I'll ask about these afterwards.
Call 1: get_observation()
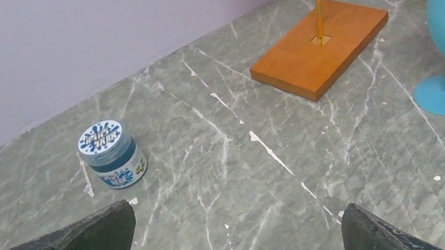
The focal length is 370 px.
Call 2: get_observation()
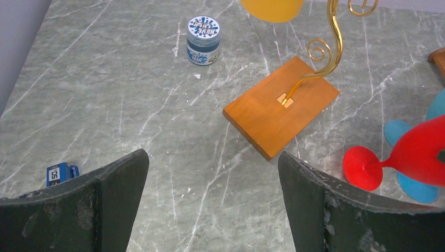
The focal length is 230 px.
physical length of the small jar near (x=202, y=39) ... 0.090 m
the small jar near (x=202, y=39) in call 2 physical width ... 0.060 m
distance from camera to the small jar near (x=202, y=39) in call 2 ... 0.405 m
